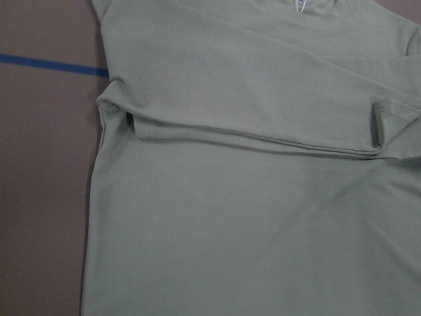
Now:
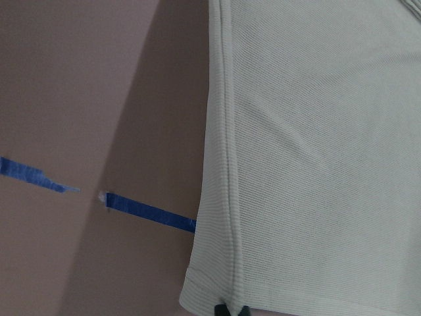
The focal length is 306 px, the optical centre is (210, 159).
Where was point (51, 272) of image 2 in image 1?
out of view
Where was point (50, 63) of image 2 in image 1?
out of view
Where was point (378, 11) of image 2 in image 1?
[284, 180]
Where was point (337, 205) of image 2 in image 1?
out of view
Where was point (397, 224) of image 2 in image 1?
out of view
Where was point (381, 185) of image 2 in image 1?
out of view
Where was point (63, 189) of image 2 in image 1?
out of view
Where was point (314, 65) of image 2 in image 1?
[239, 271]
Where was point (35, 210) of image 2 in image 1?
out of view
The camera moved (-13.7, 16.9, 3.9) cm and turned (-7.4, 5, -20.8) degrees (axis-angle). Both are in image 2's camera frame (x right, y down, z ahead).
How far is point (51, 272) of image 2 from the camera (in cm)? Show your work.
Match in image 1: out of view, so can't triangulate
Depth by eye ≈ 20.4 cm
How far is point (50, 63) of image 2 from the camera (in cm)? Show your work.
Match in image 1: out of view, so can't triangulate
Depth by eye ≈ 20.2 cm
